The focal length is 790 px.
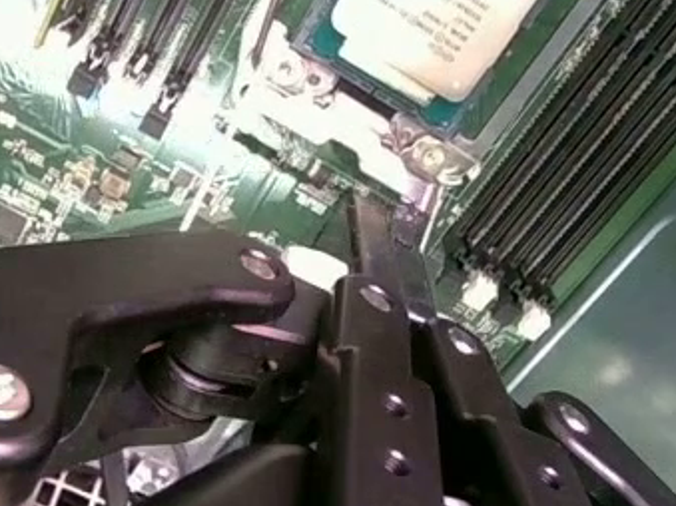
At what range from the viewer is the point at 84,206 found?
0.769 feet

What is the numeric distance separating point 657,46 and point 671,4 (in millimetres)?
11

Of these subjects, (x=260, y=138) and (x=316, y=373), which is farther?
(x=260, y=138)

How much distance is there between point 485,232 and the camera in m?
0.241

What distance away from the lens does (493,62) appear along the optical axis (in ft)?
0.692

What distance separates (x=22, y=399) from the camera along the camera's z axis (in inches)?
2.71

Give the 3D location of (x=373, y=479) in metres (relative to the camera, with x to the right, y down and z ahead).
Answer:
(0.004, 0.023, 0.078)

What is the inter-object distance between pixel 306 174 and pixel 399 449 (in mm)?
155

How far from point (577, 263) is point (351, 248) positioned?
124mm

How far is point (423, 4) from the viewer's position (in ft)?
0.666

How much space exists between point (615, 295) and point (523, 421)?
0.434 feet

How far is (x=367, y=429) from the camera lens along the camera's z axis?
0.086 meters

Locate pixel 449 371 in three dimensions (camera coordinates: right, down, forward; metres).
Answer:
(0.016, 0.017, 0.116)

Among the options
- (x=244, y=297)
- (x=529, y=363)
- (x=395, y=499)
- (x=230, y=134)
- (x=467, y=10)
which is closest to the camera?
(x=395, y=499)

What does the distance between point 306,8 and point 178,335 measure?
0.128 metres

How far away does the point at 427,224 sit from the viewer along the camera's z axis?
23.9 cm

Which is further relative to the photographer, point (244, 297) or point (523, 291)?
point (523, 291)

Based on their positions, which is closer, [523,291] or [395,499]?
[395,499]

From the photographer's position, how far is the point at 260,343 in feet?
0.357

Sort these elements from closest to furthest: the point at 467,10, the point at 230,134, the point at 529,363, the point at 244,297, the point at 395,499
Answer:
1. the point at 395,499
2. the point at 244,297
3. the point at 467,10
4. the point at 230,134
5. the point at 529,363

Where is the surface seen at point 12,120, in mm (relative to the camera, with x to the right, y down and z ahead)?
(-92, -38, 221)

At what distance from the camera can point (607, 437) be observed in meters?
0.119

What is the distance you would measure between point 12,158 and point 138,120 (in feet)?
0.130
